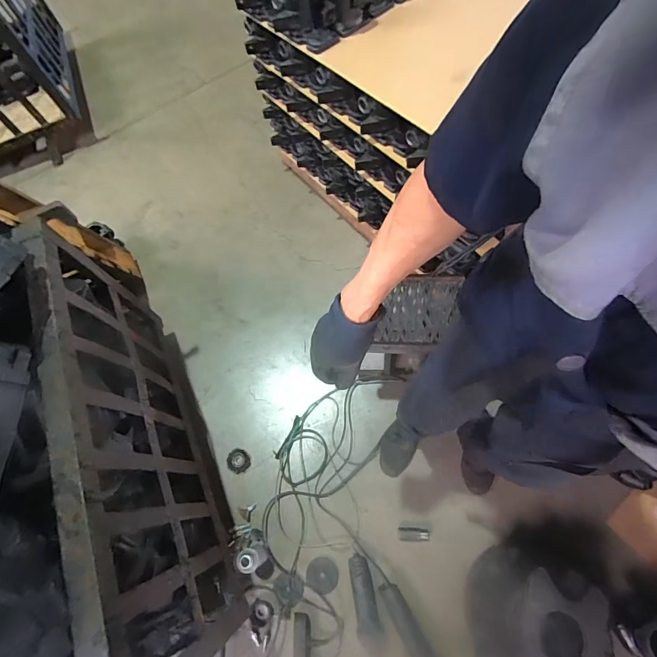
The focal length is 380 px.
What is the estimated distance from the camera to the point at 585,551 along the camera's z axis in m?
1.05

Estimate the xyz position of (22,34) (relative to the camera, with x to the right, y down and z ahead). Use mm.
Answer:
(-1405, -1350, 1728)

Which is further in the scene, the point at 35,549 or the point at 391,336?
the point at 391,336

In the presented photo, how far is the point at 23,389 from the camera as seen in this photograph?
2.263ft

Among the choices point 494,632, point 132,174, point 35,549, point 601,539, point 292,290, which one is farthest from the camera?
point 132,174

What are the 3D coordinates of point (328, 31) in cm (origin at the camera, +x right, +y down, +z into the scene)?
(0.1, -85.6, 108.6)

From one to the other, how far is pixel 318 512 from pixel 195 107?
6.677 ft

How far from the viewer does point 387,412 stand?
1.29m

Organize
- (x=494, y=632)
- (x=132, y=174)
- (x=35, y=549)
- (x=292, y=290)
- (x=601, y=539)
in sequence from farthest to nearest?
(x=132, y=174), (x=292, y=290), (x=601, y=539), (x=494, y=632), (x=35, y=549)

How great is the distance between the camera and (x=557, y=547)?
1.06 m

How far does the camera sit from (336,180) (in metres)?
1.45

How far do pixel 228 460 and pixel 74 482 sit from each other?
652mm

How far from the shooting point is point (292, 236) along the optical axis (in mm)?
1592

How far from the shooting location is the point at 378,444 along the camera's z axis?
1.23 m

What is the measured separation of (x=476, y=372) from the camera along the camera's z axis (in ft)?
1.91

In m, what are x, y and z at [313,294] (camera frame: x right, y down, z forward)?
(-0.061, -0.137, 1.513)

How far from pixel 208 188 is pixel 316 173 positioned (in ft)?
2.13

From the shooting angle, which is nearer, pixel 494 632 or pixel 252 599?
pixel 494 632

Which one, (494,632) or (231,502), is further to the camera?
(231,502)

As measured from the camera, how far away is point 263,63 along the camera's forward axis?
1311 mm

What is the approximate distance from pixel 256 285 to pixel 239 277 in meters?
0.08

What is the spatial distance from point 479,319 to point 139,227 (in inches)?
67.04

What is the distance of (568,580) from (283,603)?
74.9 centimetres
